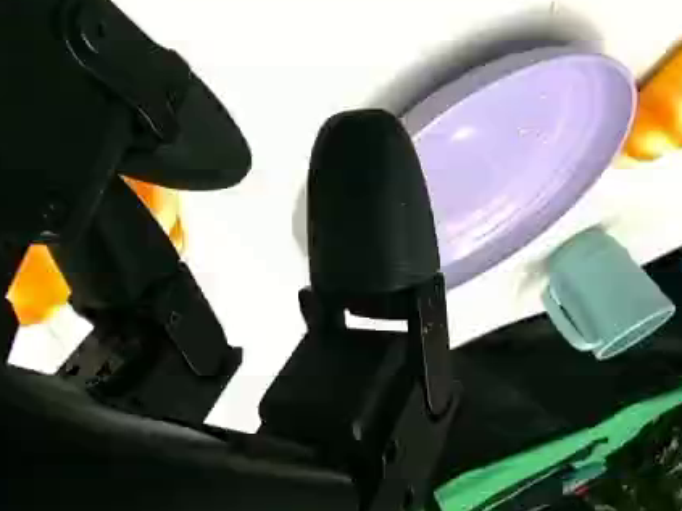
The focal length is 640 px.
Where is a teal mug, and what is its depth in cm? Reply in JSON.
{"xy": [603, 294], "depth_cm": 52.9}
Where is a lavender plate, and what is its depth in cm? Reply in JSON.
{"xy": [531, 149], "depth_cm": 37.6}
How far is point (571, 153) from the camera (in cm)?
38.5
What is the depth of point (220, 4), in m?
0.202
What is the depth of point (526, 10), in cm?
27.1
